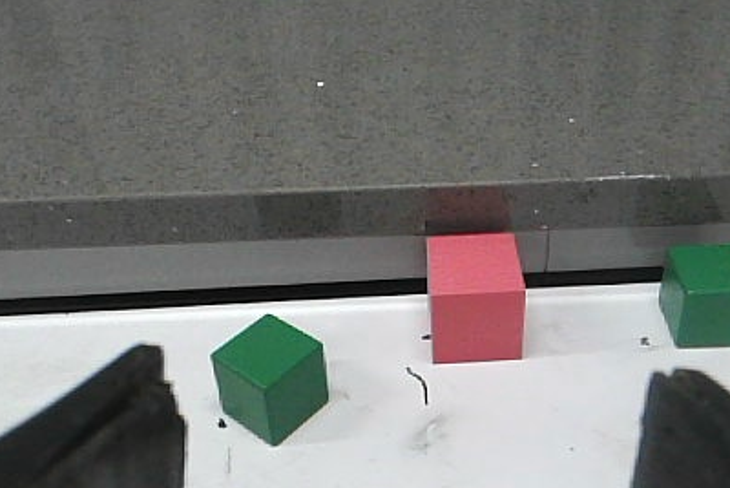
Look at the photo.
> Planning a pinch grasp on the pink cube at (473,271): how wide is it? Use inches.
Probably around 2.3 in.
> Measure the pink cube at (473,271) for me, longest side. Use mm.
83 mm, roughly.
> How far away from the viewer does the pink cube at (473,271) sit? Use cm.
It's about 56.5 cm away.
